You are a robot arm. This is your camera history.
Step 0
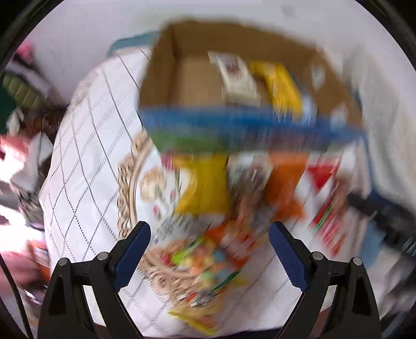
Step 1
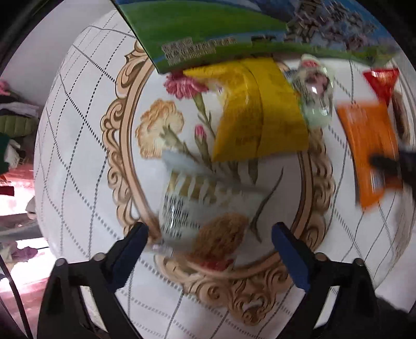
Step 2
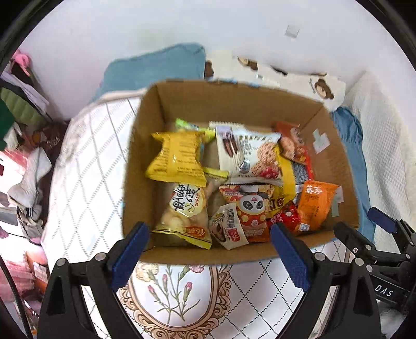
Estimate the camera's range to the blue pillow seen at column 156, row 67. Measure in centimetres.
Roughly 94.8 centimeters
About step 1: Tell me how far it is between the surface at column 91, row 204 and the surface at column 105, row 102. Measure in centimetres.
Roughly 10.7 centimeters
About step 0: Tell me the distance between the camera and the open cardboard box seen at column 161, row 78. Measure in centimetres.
Roughly 22.1 centimeters
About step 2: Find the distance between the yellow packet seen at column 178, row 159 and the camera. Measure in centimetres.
Roughly 22.3 centimeters
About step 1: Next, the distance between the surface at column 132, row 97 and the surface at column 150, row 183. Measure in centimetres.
Roughly 8.7 centimeters
